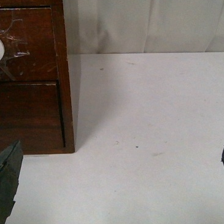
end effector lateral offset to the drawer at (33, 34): 74 mm left
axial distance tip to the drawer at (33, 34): 170 mm
